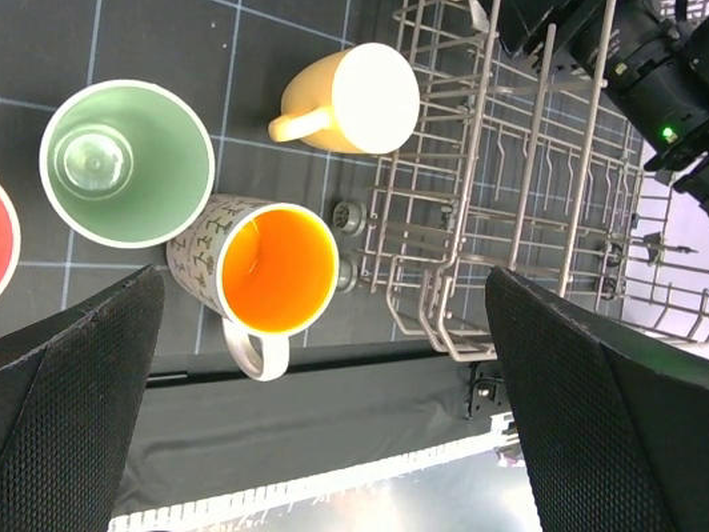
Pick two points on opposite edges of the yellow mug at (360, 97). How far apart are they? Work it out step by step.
Actual size ~ 11.1 cm
Edge pixels: (285, 93), (419, 101)
Apparent size = sqrt((419 - 285)**2 + (101 - 93)**2) = 134 px
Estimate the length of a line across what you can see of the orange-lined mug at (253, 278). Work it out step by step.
Actual size ~ 8.6 cm
Edge pixels: (221, 313), (314, 214)
Apparent size = sqrt((314 - 221)**2 + (313 - 214)**2) = 136 px
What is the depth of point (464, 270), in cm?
60.0
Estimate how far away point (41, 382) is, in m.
0.086
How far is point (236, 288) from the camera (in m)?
0.421
